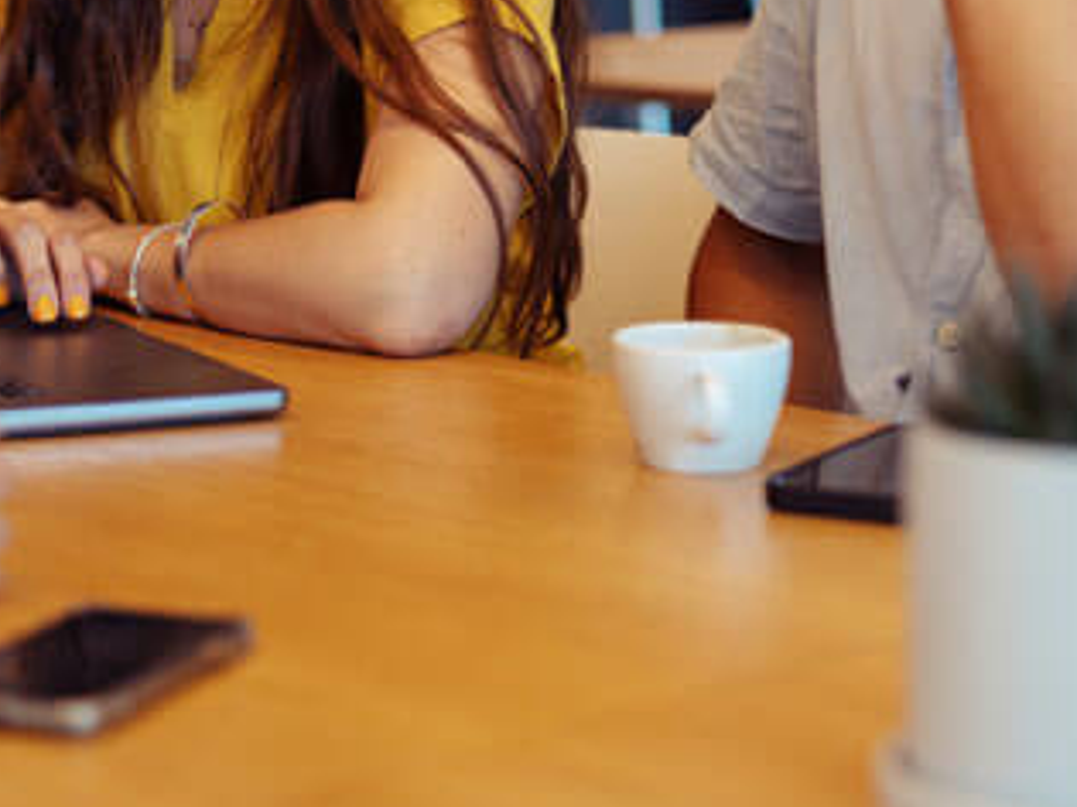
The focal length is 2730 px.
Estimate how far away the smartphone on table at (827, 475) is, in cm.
124.5
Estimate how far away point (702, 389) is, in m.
1.290
